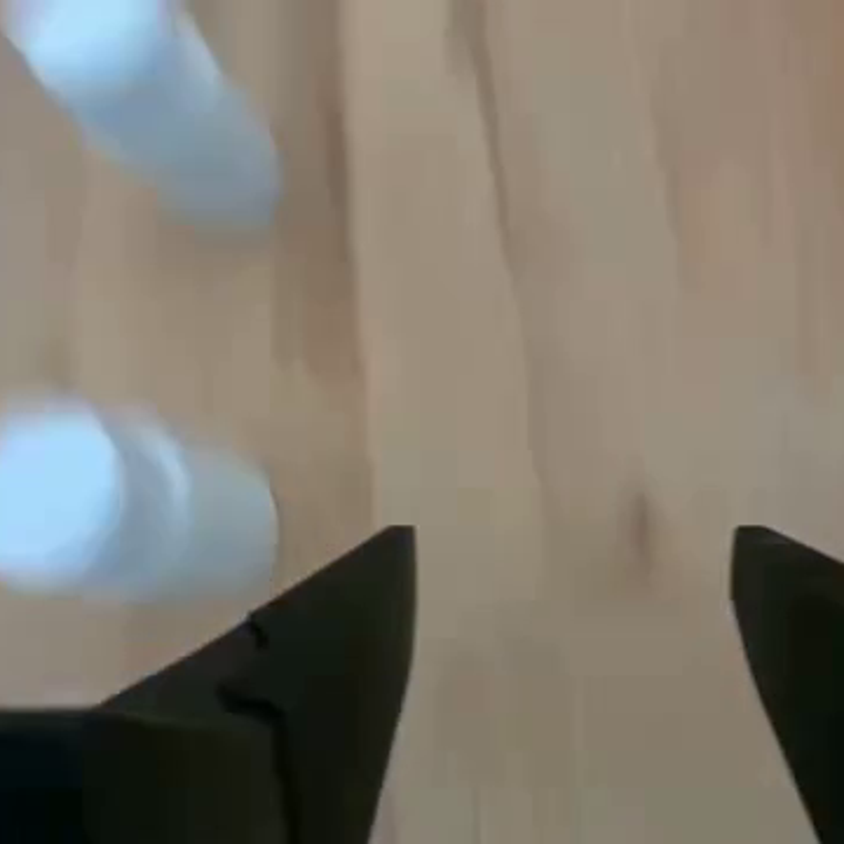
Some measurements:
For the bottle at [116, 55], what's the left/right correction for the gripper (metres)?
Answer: For the bottle at [116, 55]: 0.098 metres to the left.
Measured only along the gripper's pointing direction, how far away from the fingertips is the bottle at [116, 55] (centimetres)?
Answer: 9.4 centimetres ahead.
